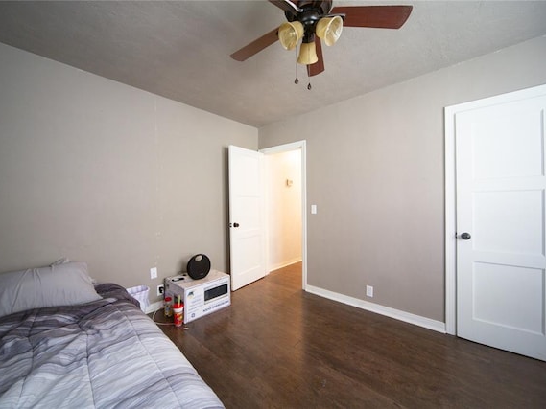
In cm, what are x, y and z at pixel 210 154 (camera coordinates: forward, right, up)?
(312, -90, 71)

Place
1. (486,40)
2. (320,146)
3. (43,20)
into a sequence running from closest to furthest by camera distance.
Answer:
(43,20)
(486,40)
(320,146)

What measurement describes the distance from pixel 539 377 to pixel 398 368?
3.12ft

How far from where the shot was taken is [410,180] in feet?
7.87

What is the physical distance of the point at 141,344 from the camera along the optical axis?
111 centimetres

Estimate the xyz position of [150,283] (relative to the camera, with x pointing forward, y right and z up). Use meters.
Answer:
(2.50, -1.42, -0.91)

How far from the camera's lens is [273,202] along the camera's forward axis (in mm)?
4171

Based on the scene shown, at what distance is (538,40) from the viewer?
183 centimetres

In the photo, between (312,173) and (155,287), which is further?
(312,173)

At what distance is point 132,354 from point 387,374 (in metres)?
1.71

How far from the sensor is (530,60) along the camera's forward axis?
6.13ft

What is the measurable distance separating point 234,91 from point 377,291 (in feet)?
9.20

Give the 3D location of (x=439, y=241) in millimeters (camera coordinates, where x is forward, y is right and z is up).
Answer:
(2244, 1610, -364)

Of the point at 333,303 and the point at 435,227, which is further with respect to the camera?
the point at 333,303

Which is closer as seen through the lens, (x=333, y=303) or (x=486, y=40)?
(x=486, y=40)

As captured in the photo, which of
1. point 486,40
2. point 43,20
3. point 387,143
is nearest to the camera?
point 43,20

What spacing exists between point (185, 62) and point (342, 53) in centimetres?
138

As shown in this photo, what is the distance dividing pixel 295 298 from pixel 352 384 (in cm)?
140

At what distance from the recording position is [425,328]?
2.29 m

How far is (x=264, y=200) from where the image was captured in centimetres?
365

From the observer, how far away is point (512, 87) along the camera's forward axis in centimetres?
193

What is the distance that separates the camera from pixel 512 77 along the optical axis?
6.33ft

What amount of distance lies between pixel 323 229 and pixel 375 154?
112 centimetres
